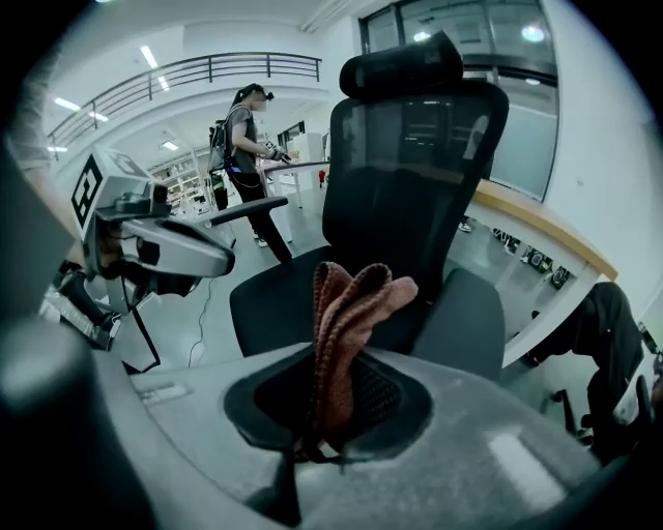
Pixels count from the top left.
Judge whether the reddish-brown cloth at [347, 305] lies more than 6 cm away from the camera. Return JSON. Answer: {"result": true}
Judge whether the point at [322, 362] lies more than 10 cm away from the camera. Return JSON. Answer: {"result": false}
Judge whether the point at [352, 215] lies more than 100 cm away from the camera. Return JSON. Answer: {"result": false}
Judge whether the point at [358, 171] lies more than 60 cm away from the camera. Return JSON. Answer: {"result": false}
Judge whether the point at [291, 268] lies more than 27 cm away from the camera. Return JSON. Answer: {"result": true}
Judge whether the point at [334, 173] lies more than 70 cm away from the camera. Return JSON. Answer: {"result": false}
